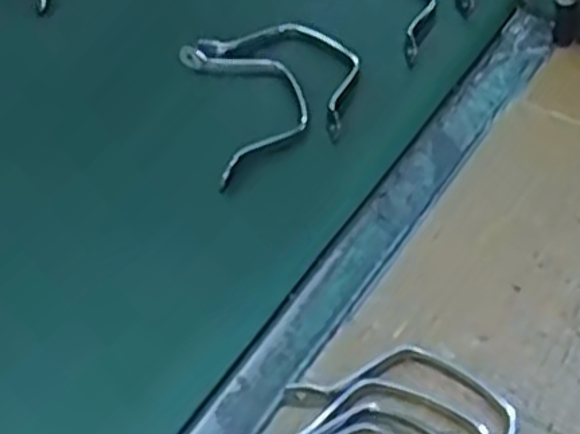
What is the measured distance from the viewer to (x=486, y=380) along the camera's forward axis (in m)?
0.51

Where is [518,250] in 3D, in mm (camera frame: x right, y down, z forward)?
(150, 22, 577)

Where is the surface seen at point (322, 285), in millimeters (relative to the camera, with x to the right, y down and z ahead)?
(20, 43, 561)

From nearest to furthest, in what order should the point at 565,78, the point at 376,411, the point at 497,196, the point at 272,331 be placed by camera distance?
the point at 376,411
the point at 272,331
the point at 497,196
the point at 565,78

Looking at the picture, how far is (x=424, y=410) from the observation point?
49.2 cm

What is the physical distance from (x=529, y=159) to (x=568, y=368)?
17.2 cm

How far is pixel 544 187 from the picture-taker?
0.61m

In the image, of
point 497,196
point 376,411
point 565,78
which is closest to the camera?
point 376,411

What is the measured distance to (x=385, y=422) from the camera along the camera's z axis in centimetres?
48.7

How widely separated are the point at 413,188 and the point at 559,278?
11.5 cm

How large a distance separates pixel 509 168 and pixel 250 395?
0.819ft

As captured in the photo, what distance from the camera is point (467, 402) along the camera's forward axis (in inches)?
19.65

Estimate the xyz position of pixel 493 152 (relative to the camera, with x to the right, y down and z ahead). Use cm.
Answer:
(14.4, -4.6, 62.7)

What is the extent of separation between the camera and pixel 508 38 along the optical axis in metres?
0.70

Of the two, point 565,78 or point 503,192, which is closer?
point 503,192

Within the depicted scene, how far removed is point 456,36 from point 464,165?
14.4 centimetres

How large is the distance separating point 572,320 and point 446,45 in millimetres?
269

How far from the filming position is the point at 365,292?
21.90 inches

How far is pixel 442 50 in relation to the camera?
0.71 metres

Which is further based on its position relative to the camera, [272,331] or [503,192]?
[503,192]

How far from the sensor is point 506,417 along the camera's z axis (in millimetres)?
486

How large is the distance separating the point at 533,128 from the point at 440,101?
8.5 cm

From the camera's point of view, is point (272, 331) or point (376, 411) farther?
point (272, 331)
